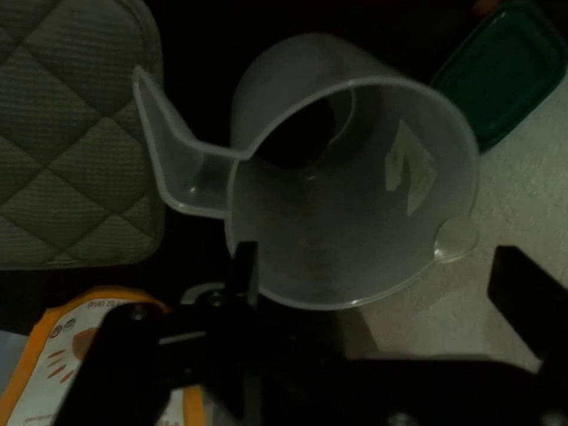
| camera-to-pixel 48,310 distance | 15 in. |
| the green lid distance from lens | 12 in. |
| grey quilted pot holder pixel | 15,160 |
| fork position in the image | Not visible. |
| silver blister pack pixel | Silver blister pack not visible. |
